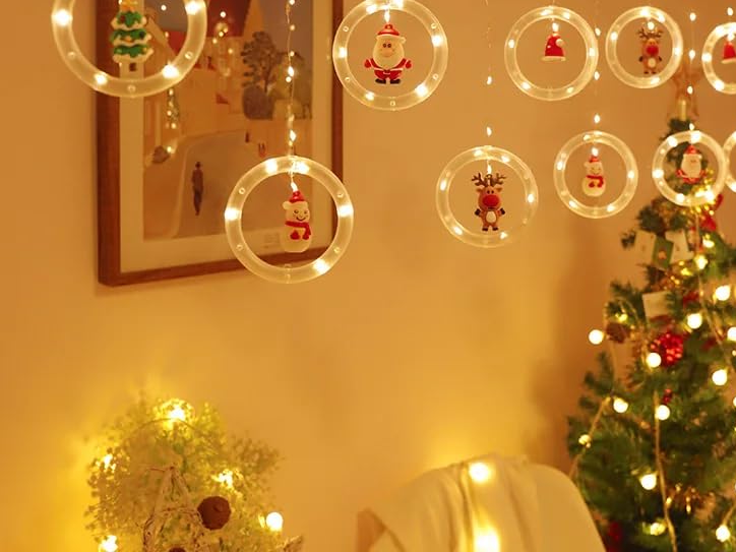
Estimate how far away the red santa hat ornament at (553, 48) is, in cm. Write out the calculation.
Edge pixels: (554, 32), (554, 61)
Real size ≈ 6.0 cm
Apparent size = 61 - 32 = 29 px
Focal length ≈ 1060 px
Distance = focal length · real size / apparent size = 1060 · 6.0 / 29 = 219.3 cm
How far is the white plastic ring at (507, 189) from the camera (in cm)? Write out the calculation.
Edge pixels: (434, 196), (538, 196)
Real size ≈ 19.4 cm
Apparent size = 538 - 434 = 104 px
Distance = focal length · real size / apparent size = 1060 · 19.4 / 104 = 197.7 cm
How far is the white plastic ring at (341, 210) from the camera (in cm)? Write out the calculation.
Edge pixels: (223, 217), (354, 217)
Real size ≈ 20.3 cm
Apparent size = 354 - 223 = 131 px
Distance = focal length · real size / apparent size = 1060 · 20.3 / 131 = 164.3 cm
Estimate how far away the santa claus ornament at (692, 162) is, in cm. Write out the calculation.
Edge pixels: (690, 144), (690, 185)
Real size ≈ 9.3 cm
Apparent size = 185 - 144 = 41 px
Distance = focal length · real size / apparent size = 1060 · 9.3 / 41 = 240.4 cm
